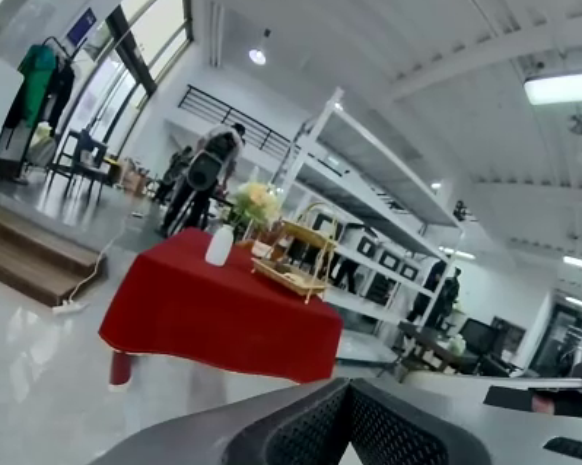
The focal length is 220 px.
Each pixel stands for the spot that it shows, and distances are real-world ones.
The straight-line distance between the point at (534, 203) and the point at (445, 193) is five feet.
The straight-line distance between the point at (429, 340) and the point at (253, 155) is twenty-one feet.
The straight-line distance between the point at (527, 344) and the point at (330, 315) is nineteen feet.
